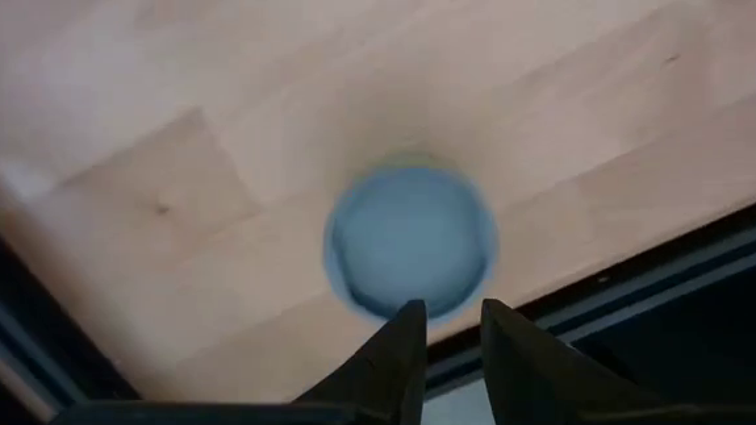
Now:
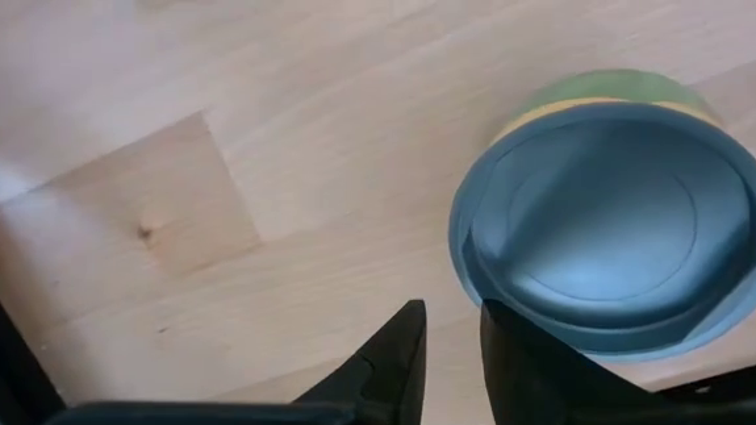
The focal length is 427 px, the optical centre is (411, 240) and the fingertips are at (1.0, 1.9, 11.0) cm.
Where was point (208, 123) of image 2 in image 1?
[205, 116]
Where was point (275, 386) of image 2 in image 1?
[277, 322]
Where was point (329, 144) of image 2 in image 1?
[293, 131]
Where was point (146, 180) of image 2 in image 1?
[158, 168]
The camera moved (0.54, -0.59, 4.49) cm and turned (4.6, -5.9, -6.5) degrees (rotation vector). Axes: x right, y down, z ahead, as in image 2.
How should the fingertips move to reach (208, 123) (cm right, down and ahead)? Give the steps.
In image 1: (205, 116)
Lens distortion: small
Corrected for the turn = (205, 116) rotated by (-4.6, 5.9, 6.5) degrees = (273, 138)
Parallax in x = 273 - 208 = 65 px
Pixels from centre = 273 - 411 = -138 px
Depth = (focal length * move right - pixels from centre * move ahead) / parallax = (427 * 0.54 - (-138) * 4.49) / 65 = (230.58 - (-619.62)) / 65 = 850.2 / 65 = 13.1 cm
Right of the camera = (x - centre x) * depth / focal length = (208 - 411) * 13.1 / 427 = -6.2 cm
Down from the camera = (y - centre y) * depth / focal length = (123 - 240) * 13.1 / 427 = -3.6 cm
Offset = (right, down, depth) - fingertips = (-6.2, -3.6, 13.1) - (1.0, 1.9, 11.0) = (-7.2, -5.5, 2.1) cm
Is that point where the fingertips would close? no
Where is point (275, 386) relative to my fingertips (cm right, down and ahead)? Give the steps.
In image 1: (277, 322)
Lens distortion: small
Corrected for the turn = (277, 322) rotated by (-4.6, 5.9, 6.5) degrees = (312, 342)
Parallax in y = 342 - 386 = -44 px
Pixels from centre = 342 - 240 = 102 px
Depth = (focal length * move down - pixels from centre * move ahead) / parallax = (427 * (-0.59) - 102 * 4.49) / (-44) = (-251.93 - 457.98) / (-44) = -709.91 / (-44) = 16.1 cm
Right of the camera = (x - centre x) * depth / focal length = (275 - 411) * 16.1 / 427 = -5.1 cm
Down from the camera = (y - centre y) * depth / focal length = (386 - 240) * 16.1 / 427 = 5.5 cm
Offset = (right, down, depth) - fingertips = (-5.1, 5.5, 16.1) - (1.0, 1.9, 11.0) = (-6.1, 3.6, 5.1) cm
Is that point where the fingertips would close? no
